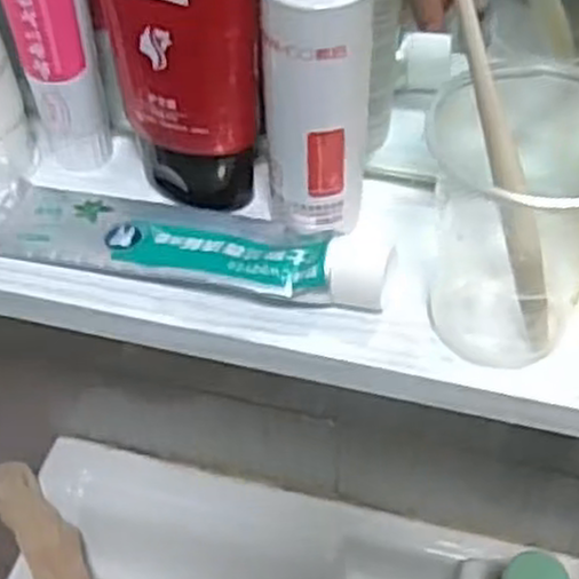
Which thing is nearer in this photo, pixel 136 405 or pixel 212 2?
pixel 212 2

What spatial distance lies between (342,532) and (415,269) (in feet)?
1.04

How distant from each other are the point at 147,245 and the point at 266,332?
0.06 metres

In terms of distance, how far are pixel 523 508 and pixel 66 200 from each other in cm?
35.7

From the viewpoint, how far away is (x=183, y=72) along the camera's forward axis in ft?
1.08

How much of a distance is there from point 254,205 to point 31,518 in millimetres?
341

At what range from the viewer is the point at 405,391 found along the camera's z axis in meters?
0.33

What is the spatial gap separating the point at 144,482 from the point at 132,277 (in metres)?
0.33

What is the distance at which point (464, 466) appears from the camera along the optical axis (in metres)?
0.56

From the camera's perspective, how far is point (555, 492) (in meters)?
0.55

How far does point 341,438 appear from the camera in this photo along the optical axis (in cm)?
56.6

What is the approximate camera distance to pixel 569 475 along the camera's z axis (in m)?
0.53

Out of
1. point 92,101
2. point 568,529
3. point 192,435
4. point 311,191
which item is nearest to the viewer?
point 311,191

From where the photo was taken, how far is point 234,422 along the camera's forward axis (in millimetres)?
603

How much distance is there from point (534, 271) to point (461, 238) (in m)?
0.05

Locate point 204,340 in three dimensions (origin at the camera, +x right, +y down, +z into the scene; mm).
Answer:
(-32, 19, 339)

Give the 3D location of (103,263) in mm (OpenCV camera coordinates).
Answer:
(-71, -10, 344)

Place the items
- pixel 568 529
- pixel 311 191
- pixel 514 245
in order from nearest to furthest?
pixel 514 245, pixel 311 191, pixel 568 529

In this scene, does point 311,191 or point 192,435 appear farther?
point 192,435

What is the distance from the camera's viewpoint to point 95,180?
1.279ft

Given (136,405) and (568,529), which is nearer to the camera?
(568,529)

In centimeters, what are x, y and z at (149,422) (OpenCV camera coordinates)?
(-10.1, 9.6, 63.7)

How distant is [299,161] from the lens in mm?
330
